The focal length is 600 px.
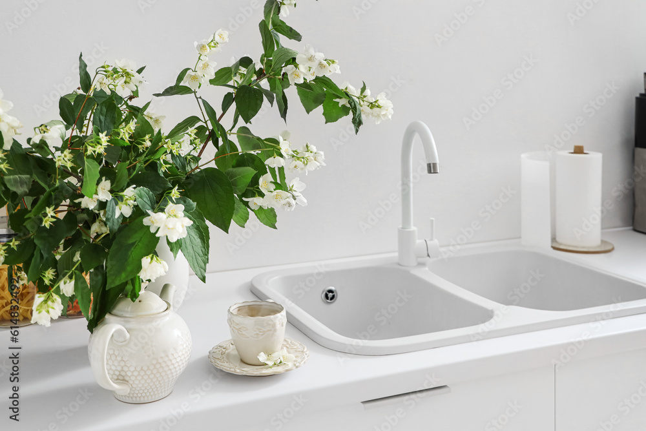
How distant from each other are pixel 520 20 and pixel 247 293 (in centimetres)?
106

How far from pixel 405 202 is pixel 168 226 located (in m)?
0.84

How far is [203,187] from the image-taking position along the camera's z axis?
0.84 m

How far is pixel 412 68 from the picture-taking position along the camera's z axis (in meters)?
1.58

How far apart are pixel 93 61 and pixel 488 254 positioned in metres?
1.08

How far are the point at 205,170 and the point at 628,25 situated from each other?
4.98ft

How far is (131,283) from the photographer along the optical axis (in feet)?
2.71

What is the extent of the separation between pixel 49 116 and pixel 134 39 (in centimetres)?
25

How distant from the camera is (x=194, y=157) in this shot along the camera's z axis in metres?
0.91

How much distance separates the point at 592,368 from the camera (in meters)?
1.06

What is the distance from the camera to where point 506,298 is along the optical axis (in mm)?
1624

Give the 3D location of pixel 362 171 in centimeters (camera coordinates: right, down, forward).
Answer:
(10, -11, 157)

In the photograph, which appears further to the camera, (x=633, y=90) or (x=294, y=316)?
(x=633, y=90)

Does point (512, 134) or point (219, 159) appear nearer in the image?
point (219, 159)

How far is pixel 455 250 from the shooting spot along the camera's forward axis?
162 cm

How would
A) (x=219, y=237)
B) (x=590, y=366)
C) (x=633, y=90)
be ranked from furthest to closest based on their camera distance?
(x=633, y=90), (x=219, y=237), (x=590, y=366)

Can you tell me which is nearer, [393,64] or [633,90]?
[393,64]

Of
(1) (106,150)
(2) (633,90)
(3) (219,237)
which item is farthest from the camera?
(2) (633,90)

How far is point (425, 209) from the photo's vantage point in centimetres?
165

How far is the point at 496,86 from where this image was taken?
167 cm

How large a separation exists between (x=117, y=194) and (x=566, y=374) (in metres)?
0.79

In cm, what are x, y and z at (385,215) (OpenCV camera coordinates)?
(17, 0, 162)

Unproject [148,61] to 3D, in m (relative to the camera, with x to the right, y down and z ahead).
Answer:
(-0.40, -0.35, 1.37)
